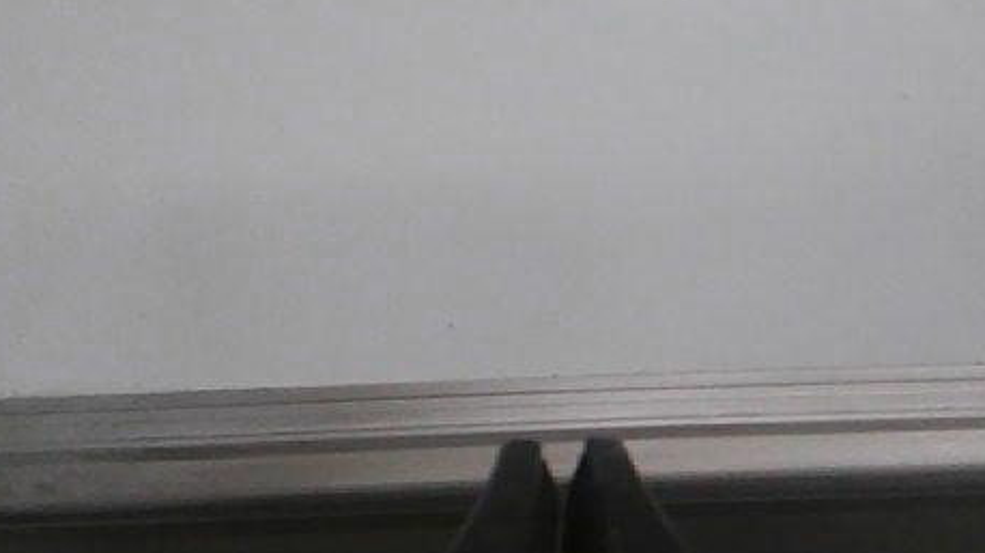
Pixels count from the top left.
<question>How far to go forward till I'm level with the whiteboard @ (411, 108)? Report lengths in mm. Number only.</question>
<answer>94</answer>
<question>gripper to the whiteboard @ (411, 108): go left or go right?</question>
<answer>left</answer>
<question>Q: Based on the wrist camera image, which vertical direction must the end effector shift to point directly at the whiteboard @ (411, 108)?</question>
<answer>up</answer>
